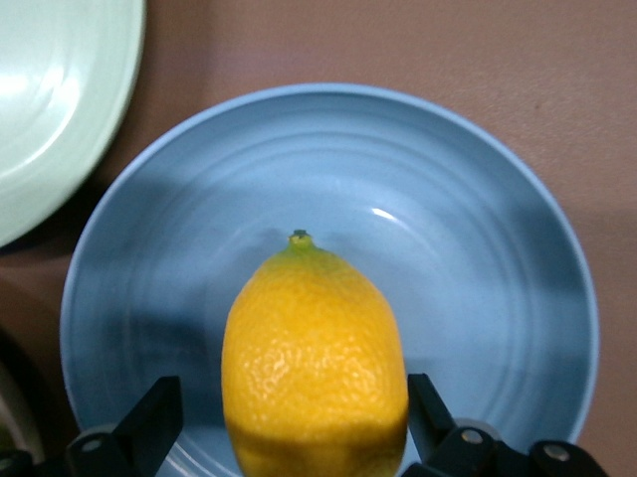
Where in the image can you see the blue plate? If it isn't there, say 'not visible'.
column 399, row 169
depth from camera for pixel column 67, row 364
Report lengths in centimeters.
14 cm
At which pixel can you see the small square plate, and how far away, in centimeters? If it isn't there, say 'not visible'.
not visible
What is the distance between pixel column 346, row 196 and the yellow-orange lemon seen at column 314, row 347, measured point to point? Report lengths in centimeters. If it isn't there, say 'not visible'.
7 cm
